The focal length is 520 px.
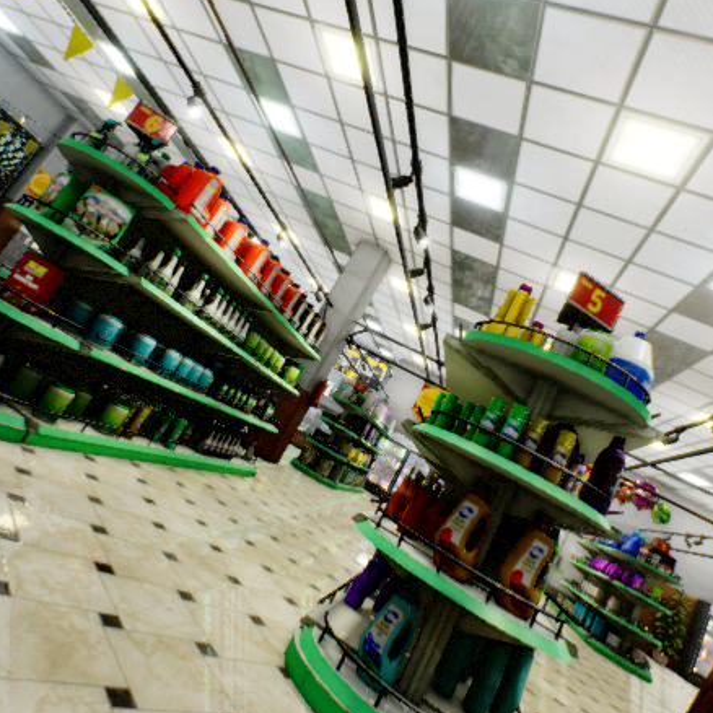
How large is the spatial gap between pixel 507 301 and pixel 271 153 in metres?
7.75

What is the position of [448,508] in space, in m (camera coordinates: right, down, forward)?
(0.69, 1.10, 4.01)

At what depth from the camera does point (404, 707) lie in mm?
2567

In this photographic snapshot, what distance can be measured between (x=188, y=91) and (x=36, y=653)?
9.39 meters

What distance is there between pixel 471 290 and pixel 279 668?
9.09 metres

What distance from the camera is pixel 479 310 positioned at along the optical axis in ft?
38.0

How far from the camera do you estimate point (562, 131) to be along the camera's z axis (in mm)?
5366

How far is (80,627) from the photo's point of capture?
2036 millimetres

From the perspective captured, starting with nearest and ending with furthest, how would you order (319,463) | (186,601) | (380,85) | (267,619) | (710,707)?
1. (186,601)
2. (267,619)
3. (380,85)
4. (710,707)
5. (319,463)

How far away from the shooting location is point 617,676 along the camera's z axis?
8925mm

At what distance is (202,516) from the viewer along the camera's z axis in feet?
14.1

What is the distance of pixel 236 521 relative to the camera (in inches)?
188

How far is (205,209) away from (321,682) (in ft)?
10.7

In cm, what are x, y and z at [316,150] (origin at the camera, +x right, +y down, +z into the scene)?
(-68, -354, 855)

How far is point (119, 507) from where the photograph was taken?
3.46m

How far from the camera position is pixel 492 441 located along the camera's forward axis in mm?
3181

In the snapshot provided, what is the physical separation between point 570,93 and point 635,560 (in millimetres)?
9718

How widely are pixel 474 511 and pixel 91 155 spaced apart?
11.0 ft

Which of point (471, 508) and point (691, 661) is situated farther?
point (691, 661)

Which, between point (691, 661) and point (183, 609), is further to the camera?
point (691, 661)

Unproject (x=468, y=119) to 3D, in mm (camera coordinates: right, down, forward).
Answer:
(1336, -2850, 5944)

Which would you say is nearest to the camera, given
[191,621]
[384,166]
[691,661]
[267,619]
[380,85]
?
[191,621]

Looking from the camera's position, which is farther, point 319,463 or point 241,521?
point 319,463
